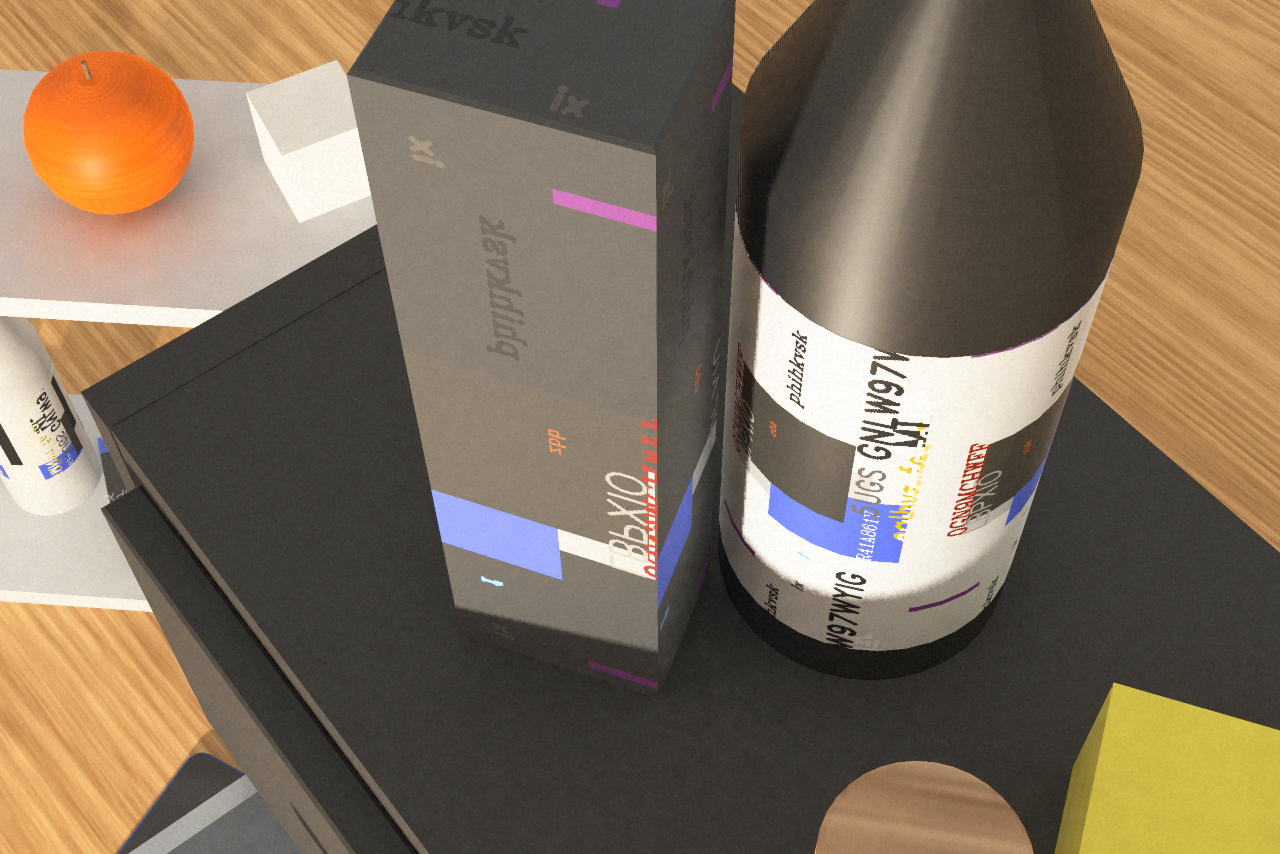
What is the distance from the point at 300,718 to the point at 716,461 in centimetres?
11.9

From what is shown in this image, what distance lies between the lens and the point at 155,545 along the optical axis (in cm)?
44.0

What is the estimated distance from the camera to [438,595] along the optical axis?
0.41 meters

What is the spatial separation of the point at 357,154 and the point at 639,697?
1.675 ft

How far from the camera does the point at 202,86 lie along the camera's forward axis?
0.92 meters

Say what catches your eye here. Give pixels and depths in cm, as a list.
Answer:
- box (559, 305): 28.6 cm

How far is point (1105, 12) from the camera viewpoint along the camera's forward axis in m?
1.41

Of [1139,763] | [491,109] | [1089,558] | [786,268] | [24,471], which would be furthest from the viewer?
[24,471]

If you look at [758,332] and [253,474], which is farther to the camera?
[253,474]

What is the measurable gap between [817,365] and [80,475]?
89.7cm

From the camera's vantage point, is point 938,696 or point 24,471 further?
point 24,471

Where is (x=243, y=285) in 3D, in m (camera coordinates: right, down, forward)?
(-0.193, -0.069, 0.841)

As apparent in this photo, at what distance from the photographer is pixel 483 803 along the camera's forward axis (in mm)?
383

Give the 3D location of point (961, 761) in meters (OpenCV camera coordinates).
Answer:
(0.072, 0.075, 0.387)

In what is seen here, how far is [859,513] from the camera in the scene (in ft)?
1.12

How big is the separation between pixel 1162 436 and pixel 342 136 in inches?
24.38

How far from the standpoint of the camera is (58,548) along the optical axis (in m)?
1.11

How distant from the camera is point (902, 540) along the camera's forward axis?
347 mm
